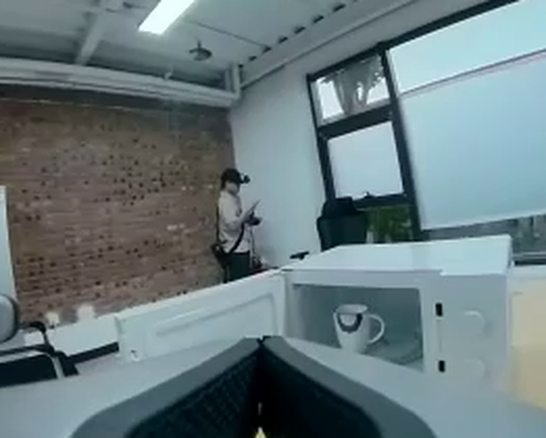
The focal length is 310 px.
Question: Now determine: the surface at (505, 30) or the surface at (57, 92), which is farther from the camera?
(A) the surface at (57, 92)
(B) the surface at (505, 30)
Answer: A

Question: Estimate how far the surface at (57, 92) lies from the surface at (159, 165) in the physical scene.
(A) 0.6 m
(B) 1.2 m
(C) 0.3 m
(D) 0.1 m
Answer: B

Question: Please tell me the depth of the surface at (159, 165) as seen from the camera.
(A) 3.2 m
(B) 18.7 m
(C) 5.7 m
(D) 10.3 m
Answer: A

